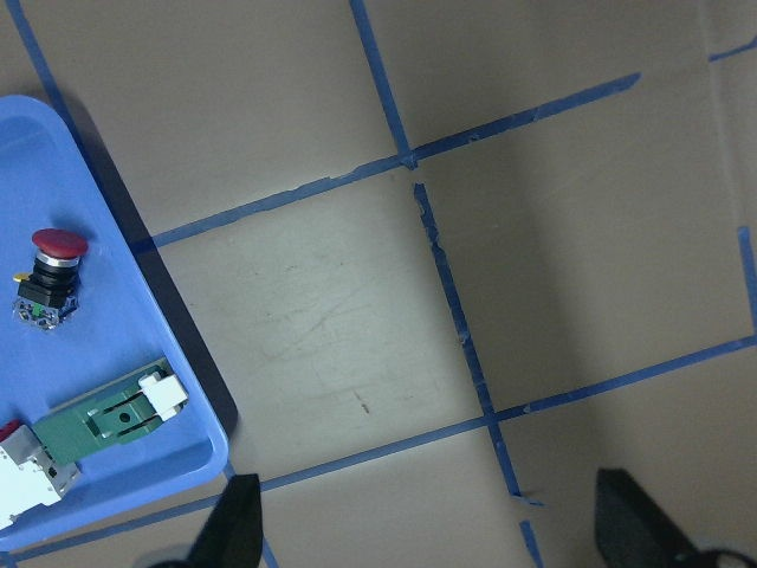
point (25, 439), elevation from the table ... 1.8 centimeters
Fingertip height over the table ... 29.7 centimeters
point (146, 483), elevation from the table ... 1.7 centimeters
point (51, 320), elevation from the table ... 1.8 centimeters
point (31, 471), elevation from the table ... 3.1 centimeters
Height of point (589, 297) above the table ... 0.0 centimeters
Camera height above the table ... 43.5 centimeters
